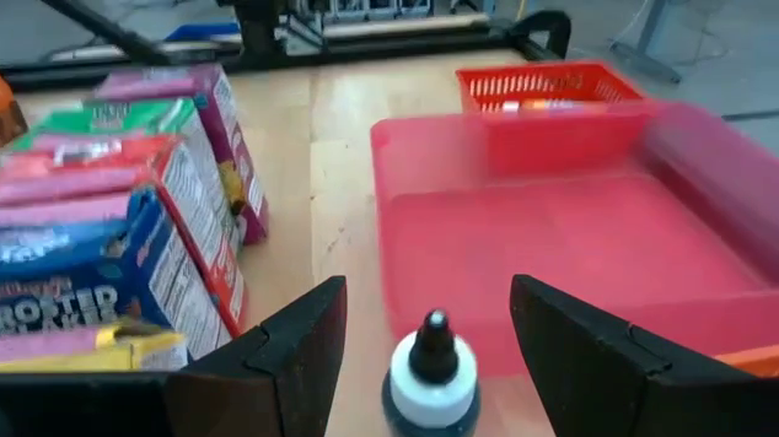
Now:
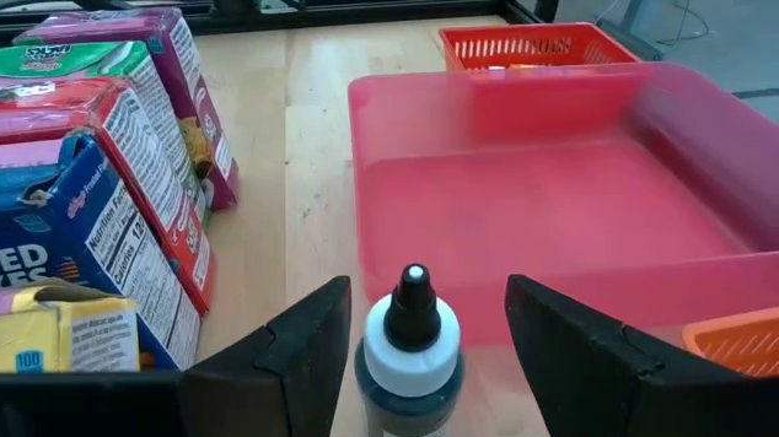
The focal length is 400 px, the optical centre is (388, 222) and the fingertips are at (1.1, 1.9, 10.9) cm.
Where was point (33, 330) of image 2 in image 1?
[111, 363]
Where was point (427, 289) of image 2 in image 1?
[447, 332]
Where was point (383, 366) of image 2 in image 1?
[408, 399]
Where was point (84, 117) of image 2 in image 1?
[146, 173]
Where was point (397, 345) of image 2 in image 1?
[420, 380]
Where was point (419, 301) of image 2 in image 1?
[440, 341]
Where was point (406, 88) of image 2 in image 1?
[423, 128]
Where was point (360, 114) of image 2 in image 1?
[381, 153]
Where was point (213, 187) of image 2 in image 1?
[245, 223]
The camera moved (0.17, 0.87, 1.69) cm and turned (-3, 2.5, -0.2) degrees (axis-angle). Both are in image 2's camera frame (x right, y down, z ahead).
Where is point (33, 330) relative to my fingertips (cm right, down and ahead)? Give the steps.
Same point in image 1: (111, 363)
Lens distortion: small
Without the rotation = (111, 363) rotated by (3, -2.5, 0.2) degrees = (89, 343)
Shift in x = 89 - 33 = 56 px
Pixels from centre = 89 - 388 = -299 px
Depth = (focal length · move right - pixels from centre · move ahead) / shift = (400 · 0.17 - (-299) · 1.69) / 56 = (68 - (-505.31)) / 56 = 573.31 / 56 = 10.2 cm
Right of the camera = (x - centre x) · depth / focal length = (33 - 388) · 10.2 / 400 = -9.1 cm
Down from the camera = (y - centre y) · depth / focal length = (330 - 222) · 10.2 / 400 = 2.8 cm
From the fingertips = (right, down, depth) - fingertips = (-9.1, 2.8, 10.2) - (1.1, 1.9, 10.9) = (-10.2, 0.9, -0.7) cm
Would closing now pinch that exact spot? no
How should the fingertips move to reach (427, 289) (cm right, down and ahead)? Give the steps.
Same point in image 1: (447, 332)
Lens distortion: small
Without the rotation = (447, 332) rotated by (3, -2.5, 0.2) degrees = (428, 309)
Shift in y = 309 - 289 = 20 px
Pixels from centre = 309 - 222 = 87 px
Depth = (focal length · move down - pixels from centre · move ahead) / shift = (400 · 0.87 - 87 · 1.69) / 20 = (348 - 147.03) / 20 = 200.97 / 20 = 10.0 cm
Right of the camera = (x - centre x) · depth / focal length = (427 - 388) · 10.0 / 400 = 1.0 cm
Down from the camera = (y - centre y) · depth / focal length = (289 - 222) · 10.0 / 400 = 1.7 cm
From the fingertips = (right, down, depth) - fingertips = (1.0, 1.7, 10.0) - (1.1, 1.9, 10.9) = (-0.1, -0.2, -0.9) cm
Would closing now pinch that exact spot? yes
